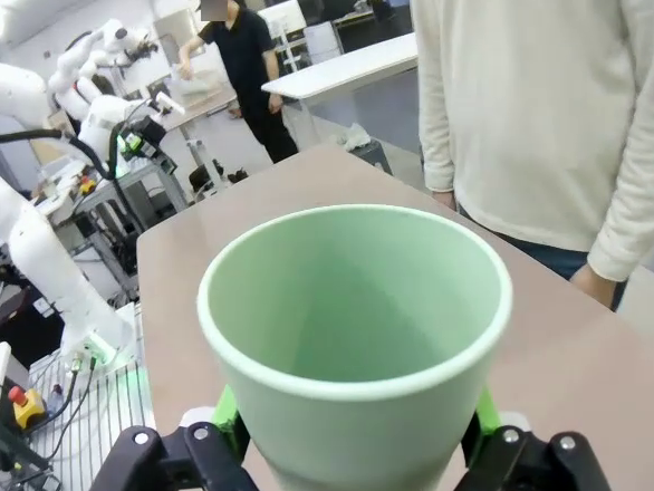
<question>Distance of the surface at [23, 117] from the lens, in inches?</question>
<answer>26.2 in</answer>
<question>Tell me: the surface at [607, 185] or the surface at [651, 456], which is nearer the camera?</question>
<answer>the surface at [651, 456]</answer>
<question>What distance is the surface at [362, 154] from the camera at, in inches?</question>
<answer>84.1 in</answer>
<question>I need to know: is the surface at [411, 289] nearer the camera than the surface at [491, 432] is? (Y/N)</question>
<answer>N</answer>
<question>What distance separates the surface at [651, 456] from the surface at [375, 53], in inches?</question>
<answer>86.9 in</answer>
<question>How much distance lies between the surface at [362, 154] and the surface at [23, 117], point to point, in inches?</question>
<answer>67.2 in</answer>
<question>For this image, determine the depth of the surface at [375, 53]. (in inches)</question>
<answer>81.3 in</answer>
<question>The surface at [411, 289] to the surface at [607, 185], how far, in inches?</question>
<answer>19.5 in</answer>
